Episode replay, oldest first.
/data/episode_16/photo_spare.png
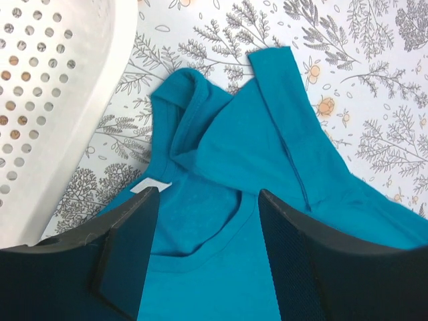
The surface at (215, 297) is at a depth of 27.5 cm.
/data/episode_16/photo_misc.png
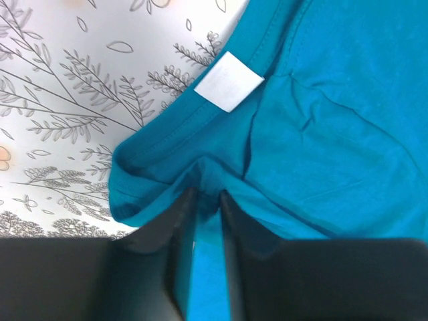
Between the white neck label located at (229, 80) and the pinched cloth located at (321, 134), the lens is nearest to the white neck label.
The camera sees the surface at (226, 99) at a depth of 13.3 cm.
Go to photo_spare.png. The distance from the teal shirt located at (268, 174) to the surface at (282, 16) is 14.5 cm.
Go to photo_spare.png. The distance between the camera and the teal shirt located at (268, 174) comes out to 25.1 cm.
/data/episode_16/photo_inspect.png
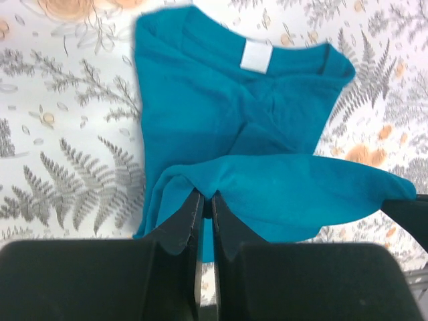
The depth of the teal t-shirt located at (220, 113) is 24.6 cm.
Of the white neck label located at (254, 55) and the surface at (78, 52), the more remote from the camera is the white neck label located at (254, 55).
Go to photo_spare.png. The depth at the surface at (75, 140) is 12.7 cm.
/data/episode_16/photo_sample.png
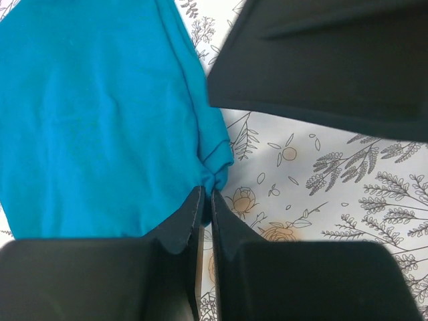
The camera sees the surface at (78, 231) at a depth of 19.2 cm.
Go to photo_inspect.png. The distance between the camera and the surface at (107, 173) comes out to 24.0 cm.
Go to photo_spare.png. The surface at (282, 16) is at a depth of 23.6 cm.
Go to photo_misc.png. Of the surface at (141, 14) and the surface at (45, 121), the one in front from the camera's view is the surface at (141, 14).
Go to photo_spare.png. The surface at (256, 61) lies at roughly 23.5 cm from the camera.
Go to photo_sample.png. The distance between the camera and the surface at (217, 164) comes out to 16.4 cm.
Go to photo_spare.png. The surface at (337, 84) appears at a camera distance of 26.7 cm.
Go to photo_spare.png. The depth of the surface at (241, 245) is 27.0 cm.
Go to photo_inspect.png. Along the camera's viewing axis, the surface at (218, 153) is 25.6 cm out.
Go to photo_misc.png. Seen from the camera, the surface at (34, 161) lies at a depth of 14.9 cm.
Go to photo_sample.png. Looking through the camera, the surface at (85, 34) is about 19.2 cm away.
